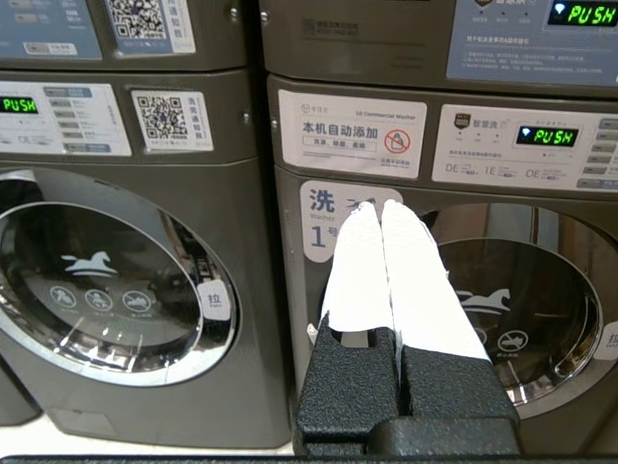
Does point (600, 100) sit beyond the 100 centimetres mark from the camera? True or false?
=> false
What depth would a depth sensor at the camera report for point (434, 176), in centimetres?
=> 54.6 centimetres
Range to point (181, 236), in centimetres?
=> 72.6 centimetres
